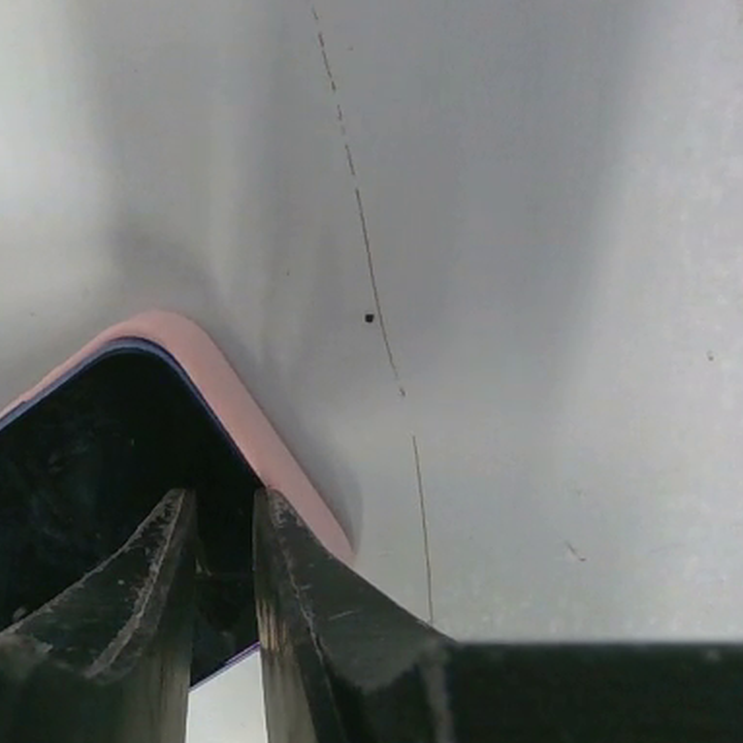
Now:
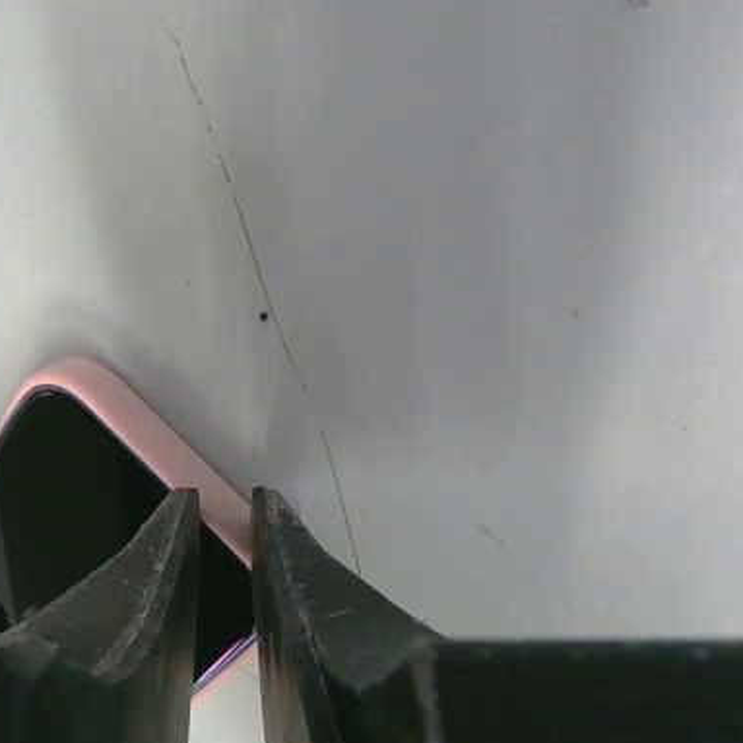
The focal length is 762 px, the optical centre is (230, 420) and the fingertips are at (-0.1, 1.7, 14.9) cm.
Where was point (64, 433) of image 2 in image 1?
[141, 392]
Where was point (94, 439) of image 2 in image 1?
[175, 401]
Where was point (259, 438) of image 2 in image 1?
[346, 432]
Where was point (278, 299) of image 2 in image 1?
[387, 304]
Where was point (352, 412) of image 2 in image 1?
[450, 422]
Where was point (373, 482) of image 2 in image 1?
[457, 490]
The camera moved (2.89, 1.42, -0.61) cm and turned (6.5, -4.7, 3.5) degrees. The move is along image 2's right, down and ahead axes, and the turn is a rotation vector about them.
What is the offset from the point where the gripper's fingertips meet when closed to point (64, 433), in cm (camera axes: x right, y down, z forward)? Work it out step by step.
Same point in image 1: (141, 392)
Lens distortion: small
With the camera's turn undone = (141, 392) rotated by (-6.5, 4.7, -3.5) degrees = (205, 482)
Parallax in x = 205 - 64 = 141 px
Pixels from centre = 205 - 230 = -25 px
Depth = (focal length · move right - pixels from centre · move ahead) / parallax = (762 · 2.89 - (-25) · (-0.61)) / 141 = (2202.18 - 15.25) / 141 = 2186.93 / 141 = 15.5 cm
Right of the camera = (x - centre x) · depth / focal length = (64 - 230) · 15.5 / 762 = -3.4 cm
Down from the camera = (y - centre y) · depth / focal length = (433 - 420) · 15.5 / 762 = 0.3 cm
From the fingertips = (right, down, depth) - fingertips = (-3.4, 0.3, 15.5) - (-0.1, 1.7, 14.9) = (-3.3, -1.4, 0.6) cm
If I closed now, would that point be between the fingertips? maybe
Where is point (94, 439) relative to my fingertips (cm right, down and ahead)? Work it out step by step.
Same point in image 1: (175, 401)
Lens distortion: small
With the camera's turn undone = (175, 401) rotated by (-6.5, 4.7, -3.5) degrees = (239, 489)
Parallax in x = 239 - 94 = 145 px
Pixels from centre = 239 - 230 = 9 px
Depth = (focal length · move right - pixels from centre · move ahead) / parallax = (762 · 2.89 - 9 · (-0.61)) / 145 = (2202.18 - (-5.49)) / 145 = 2207.67 / 145 = 15.2 cm
Right of the camera = (x - centre x) · depth / focal length = (94 - 230) · 15.2 / 762 = -2.7 cm
Down from the camera = (y - centre y) · depth / focal length = (439 - 420) · 15.2 / 762 = 0.4 cm
From the fingertips = (right, down, depth) - fingertips = (-2.7, 0.4, 15.2) - (-0.1, 1.7, 14.9) = (-2.6, -1.3, 0.3) cm
If I closed now, would that point be between the fingertips? maybe
